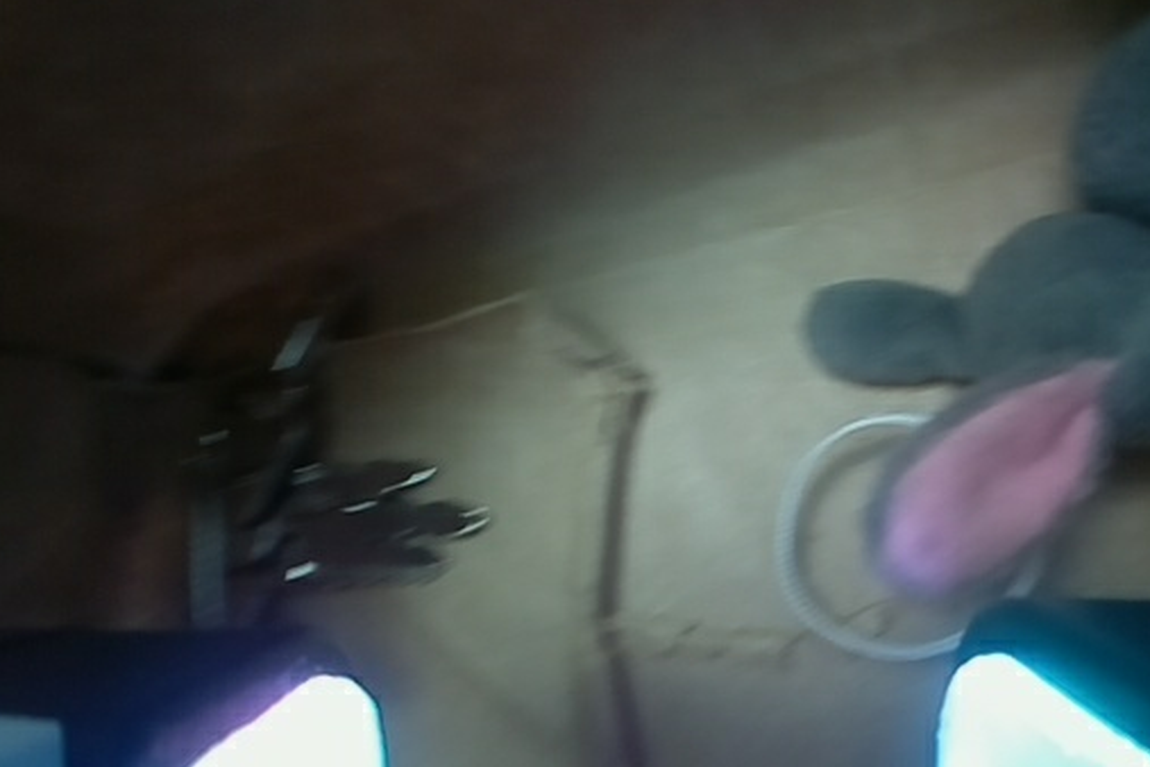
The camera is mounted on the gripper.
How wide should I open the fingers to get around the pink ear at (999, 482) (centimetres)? 1.3 centimetres
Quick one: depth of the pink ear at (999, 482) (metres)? 0.069 metres
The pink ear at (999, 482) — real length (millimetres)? 26 millimetres
